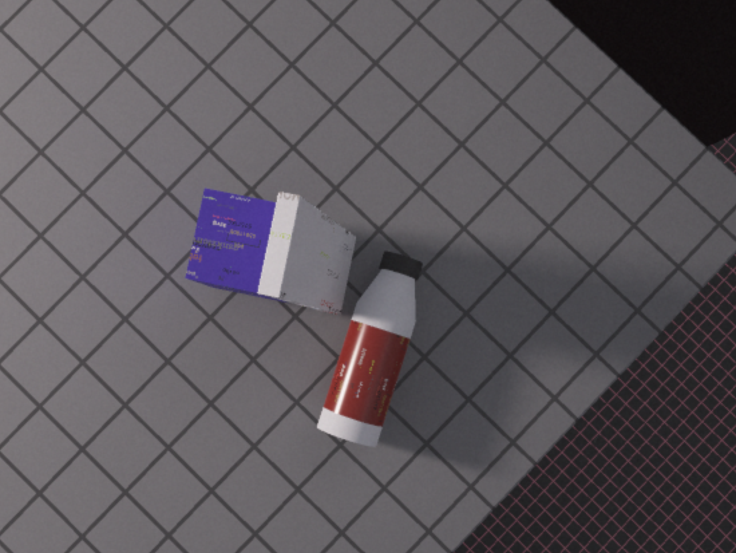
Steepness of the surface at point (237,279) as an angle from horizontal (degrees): 0
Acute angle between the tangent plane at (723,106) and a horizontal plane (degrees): 90
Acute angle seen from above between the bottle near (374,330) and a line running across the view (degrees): 72
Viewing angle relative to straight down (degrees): 4
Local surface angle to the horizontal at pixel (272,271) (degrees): 12
